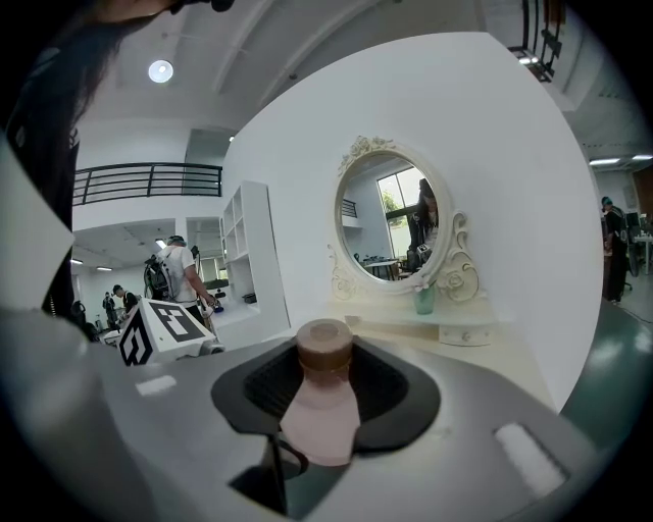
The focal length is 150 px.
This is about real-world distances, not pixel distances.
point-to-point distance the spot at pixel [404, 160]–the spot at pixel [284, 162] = 90.2 centimeters
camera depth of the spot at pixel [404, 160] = 51.0 centimeters
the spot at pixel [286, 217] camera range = 110.5 centimeters
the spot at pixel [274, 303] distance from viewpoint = 123.7 centimeters
